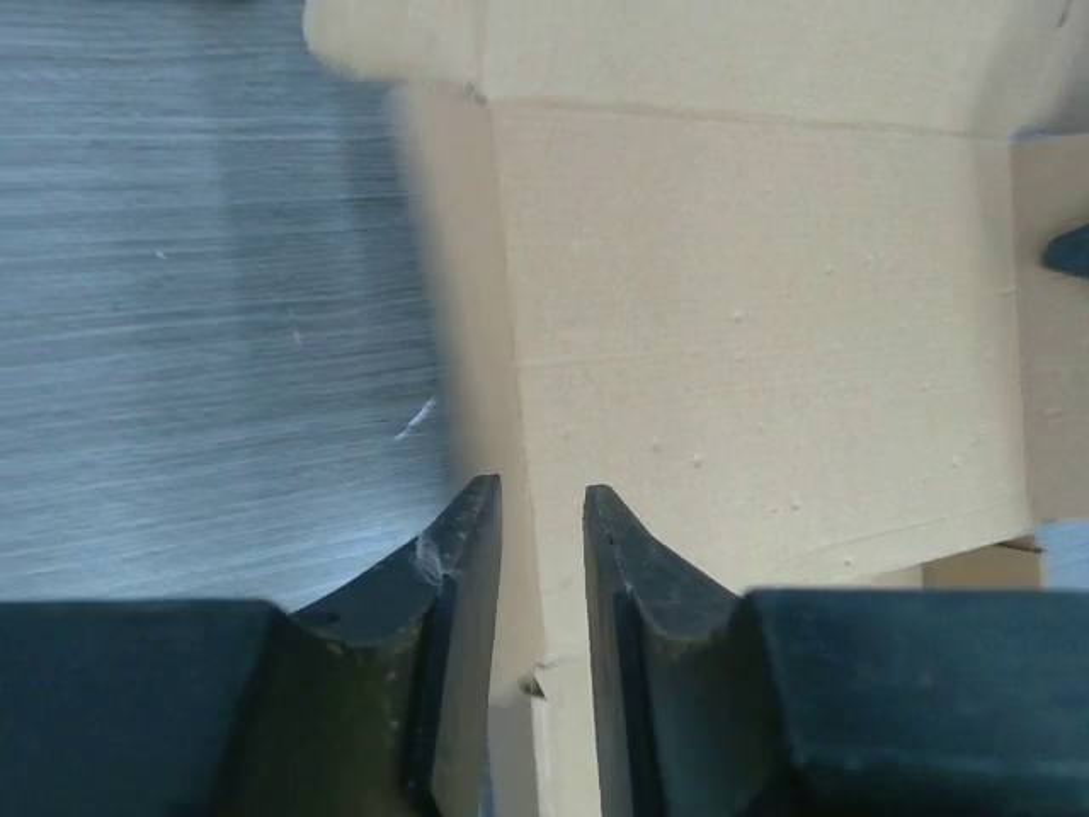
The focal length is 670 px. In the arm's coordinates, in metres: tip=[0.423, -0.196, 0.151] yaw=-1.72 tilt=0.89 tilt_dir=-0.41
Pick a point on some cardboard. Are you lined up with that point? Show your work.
Cardboard: at (735, 234)
Going straight down, the gripper lands at: (437, 440)
Gap right in the picture ≈ 0.115 m
Gap up in the picture ≈ 0.087 m
Picture right, in the arm's axes = (cos(yaw), sin(yaw)) = (cos(-1.72), sin(-1.72)) = (-0.149, -0.989)
Picture up, in the arm's axes = (-sin(yaw), cos(yaw)) = (0.989, -0.149)
Move = gap right · picture right + gap up · picture up = 0.115 · (-0.149, -0.989) + 0.087 · (0.989, -0.149) = (0.069, -0.127) m
Target = tip + move = (0.423, -0.196) + (0.069, -0.127) = (0.492, -0.323) m
Distance to move = √(0.069² + (-0.127)²) = 0.145 m
Lined up (within 0.02 m)? 0.145 ≥ 0.02, so no
